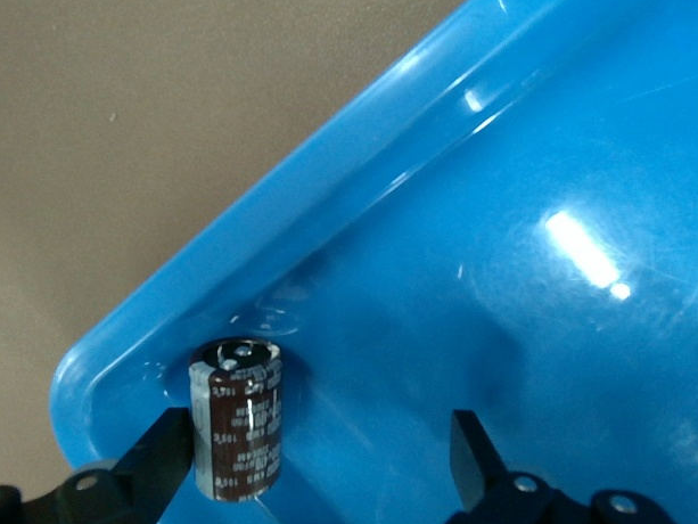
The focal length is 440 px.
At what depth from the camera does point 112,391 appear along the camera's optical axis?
0.470 ft

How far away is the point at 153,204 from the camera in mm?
153

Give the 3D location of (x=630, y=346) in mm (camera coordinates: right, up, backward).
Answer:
(87, -26, -135)

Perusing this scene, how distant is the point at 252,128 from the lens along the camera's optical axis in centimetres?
14.0

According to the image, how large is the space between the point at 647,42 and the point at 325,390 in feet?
0.46

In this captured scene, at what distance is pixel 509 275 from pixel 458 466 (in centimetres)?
6.2

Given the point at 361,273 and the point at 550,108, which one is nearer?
the point at 550,108

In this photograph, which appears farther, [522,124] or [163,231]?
[163,231]

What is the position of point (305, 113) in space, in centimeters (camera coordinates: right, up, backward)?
(-1.3, 4.6, -13.7)

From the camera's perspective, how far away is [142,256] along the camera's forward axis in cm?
15.9

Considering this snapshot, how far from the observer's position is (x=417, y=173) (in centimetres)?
13.2

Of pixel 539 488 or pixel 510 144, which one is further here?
pixel 510 144

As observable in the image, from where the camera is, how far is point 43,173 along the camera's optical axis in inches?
6.18

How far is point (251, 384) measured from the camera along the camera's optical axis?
13.5 cm

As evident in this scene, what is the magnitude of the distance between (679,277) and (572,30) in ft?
0.25

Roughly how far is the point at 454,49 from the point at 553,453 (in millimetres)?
131

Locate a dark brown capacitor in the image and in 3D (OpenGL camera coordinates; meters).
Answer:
[240,428], at (-0.034, -0.052, -0.136)

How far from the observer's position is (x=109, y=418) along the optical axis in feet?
0.48
